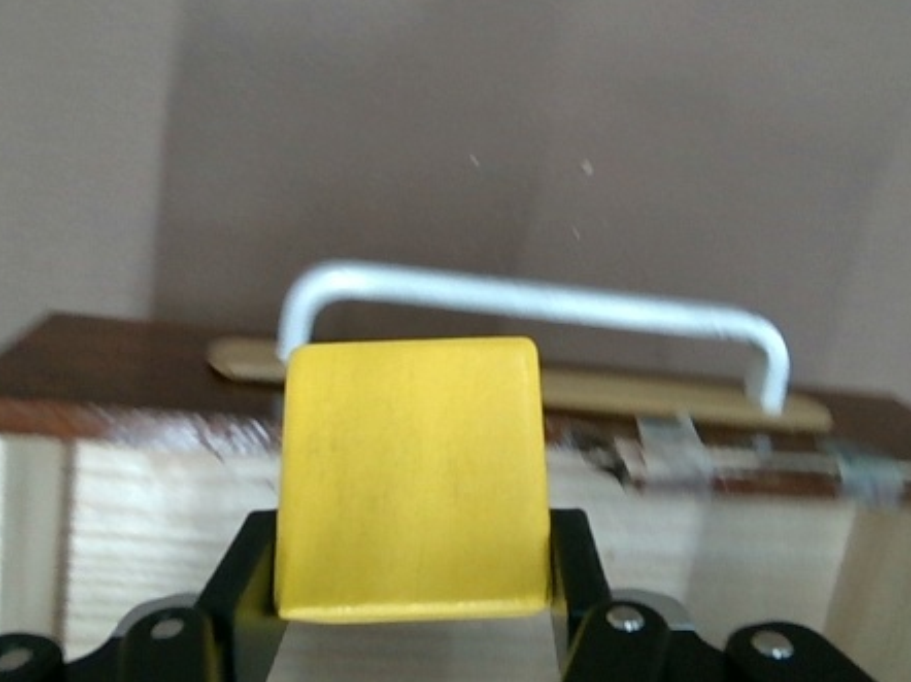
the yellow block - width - 4.7 centimeters
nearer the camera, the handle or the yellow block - The yellow block
